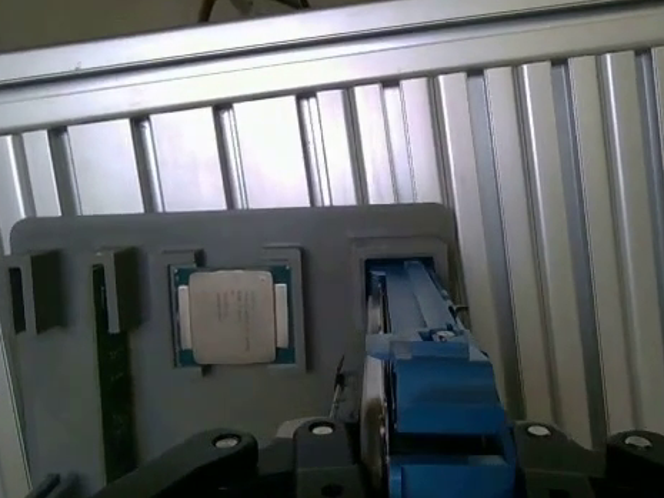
> hey which is further back, the disk at (439, 403) or the point at (217, 367)
Use a full sentence.
Of the disk at (439, 403) and the point at (217, 367), the one farther from the camera is the point at (217, 367).
> What's the camera depth reading for the point at (174, 391)? Tell me briefly.
The point at (174, 391) is at a depth of 27.2 cm.
> need distance the point at (169, 237) to the disk at (439, 403)
Use a full sentence.
The distance of the point at (169, 237) from the disk at (439, 403) is about 18.5 cm.
> How far apart are the point at (431, 337) and the point at (82, 290) in real space, point to point? Use a full sentence.
A string stretched from the point at (431, 337) to the point at (82, 290) would measure 18.6 cm.
